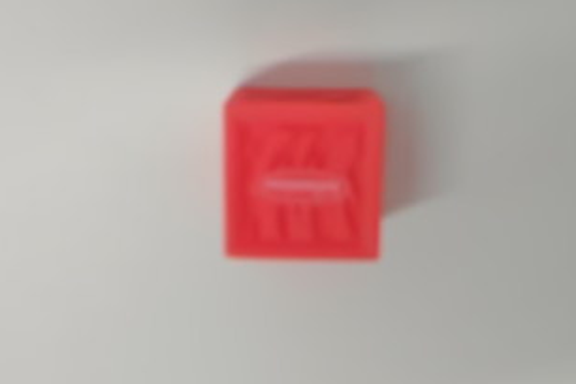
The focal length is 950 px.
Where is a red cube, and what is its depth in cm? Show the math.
Pixel: (304, 149)
Edges: (227, 172), (381, 175)
Span in the image = sqrt((381 - 227)^2 + (175 - 172)^2) = 154 px
Actual span ≈ 5.2 cm
Depth = focal length * actual span / span in the image = 950 * 5.2 / 154 = 32.1 cm
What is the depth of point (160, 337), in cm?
39.4
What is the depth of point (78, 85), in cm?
36.4
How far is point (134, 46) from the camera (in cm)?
36.0
